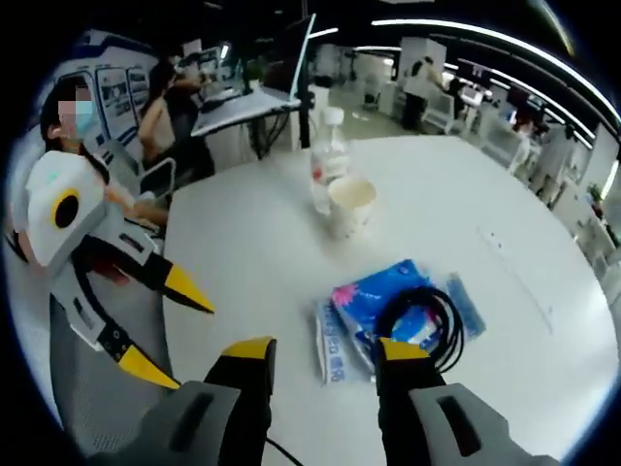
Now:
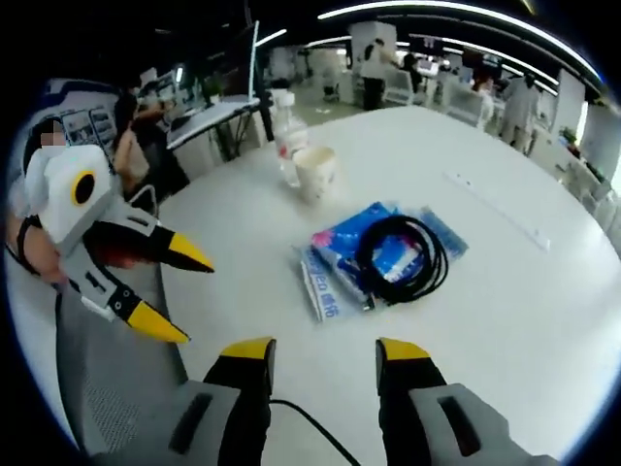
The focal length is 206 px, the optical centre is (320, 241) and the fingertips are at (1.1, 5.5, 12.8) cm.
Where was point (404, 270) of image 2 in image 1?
[419, 345]
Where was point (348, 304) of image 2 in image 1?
[356, 370]
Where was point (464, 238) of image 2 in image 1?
[483, 317]
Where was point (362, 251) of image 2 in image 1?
[383, 322]
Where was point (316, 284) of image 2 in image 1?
[328, 347]
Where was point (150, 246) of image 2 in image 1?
[145, 275]
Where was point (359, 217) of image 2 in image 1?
[387, 275]
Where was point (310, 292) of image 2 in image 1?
[320, 352]
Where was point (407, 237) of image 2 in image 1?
[429, 308]
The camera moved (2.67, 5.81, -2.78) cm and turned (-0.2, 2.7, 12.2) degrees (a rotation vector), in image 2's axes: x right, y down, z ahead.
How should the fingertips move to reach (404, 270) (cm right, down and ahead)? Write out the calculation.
Same point in image 1: (419, 345)
Lens distortion: too large to triangulate
Depth ≈ 22.9 cm
Right of the camera ≈ 10.0 cm
Down from the camera ≈ 3.4 cm
Offset = (right, down, depth) - fingertips = (10.0, 3.4, 22.9) - (1.1, 5.5, 12.8) = (8.9, -2.1, 10.1) cm
If I closed now, would that point be between the fingertips? no
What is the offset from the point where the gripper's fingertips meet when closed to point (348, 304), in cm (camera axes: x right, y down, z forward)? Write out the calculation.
Same point in image 1: (356, 370)
Lens distortion: too large to triangulate
Depth ≈ 21.6 cm
Right of the camera ≈ 3.1 cm
Down from the camera ≈ 6.8 cm
Offset = (right, down, depth) - fingertips = (3.1, 6.8, 21.6) - (1.1, 5.5, 12.8) = (2.0, 1.3, 8.8) cm
If I closed now, would that point be between the fingertips? no
